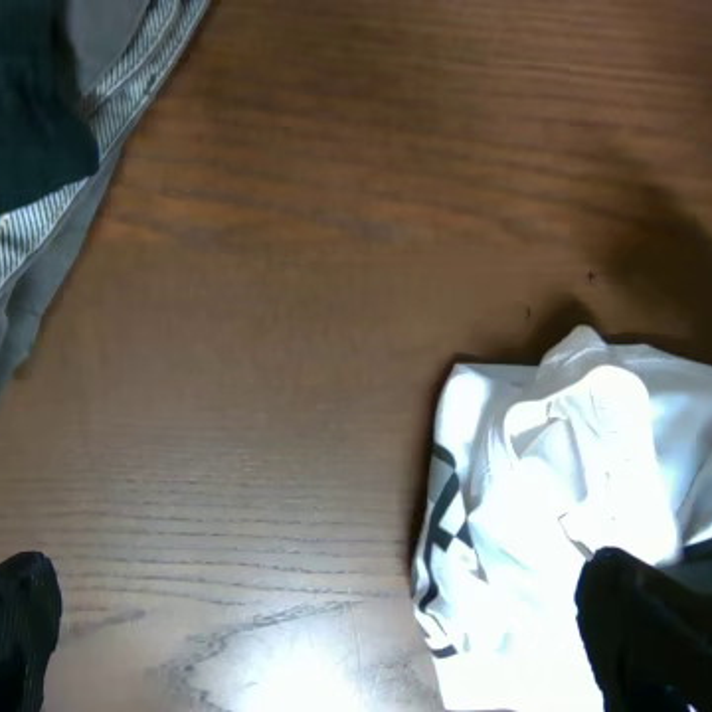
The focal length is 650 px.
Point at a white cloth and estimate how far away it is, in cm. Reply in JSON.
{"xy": [574, 436], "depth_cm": 26.4}
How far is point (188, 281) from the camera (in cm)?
31.4
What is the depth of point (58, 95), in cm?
22.9
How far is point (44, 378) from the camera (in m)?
0.309
